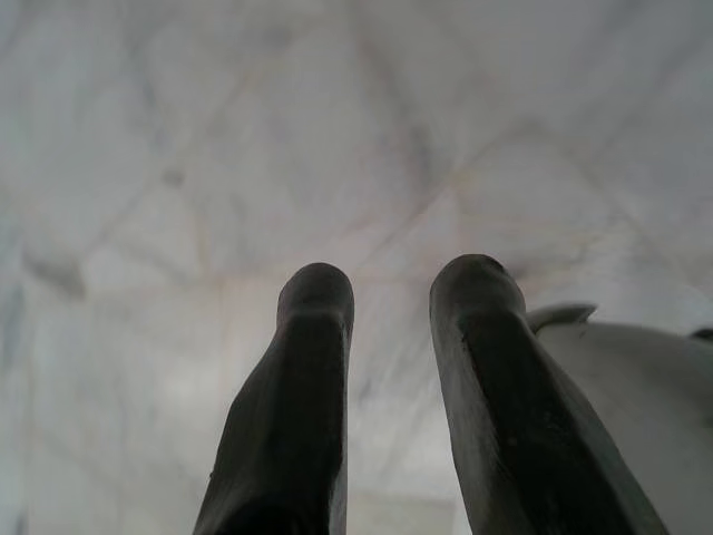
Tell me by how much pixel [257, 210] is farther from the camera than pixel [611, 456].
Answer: By about 580 millimeters.
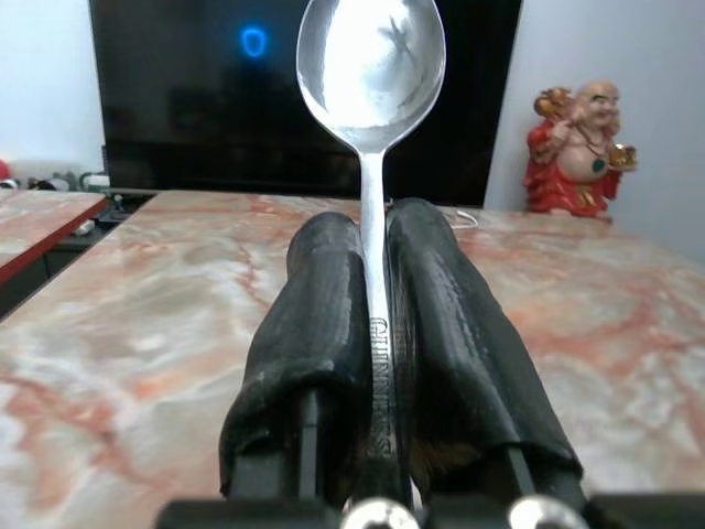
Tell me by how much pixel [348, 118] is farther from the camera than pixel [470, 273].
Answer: By about 46 millimeters.
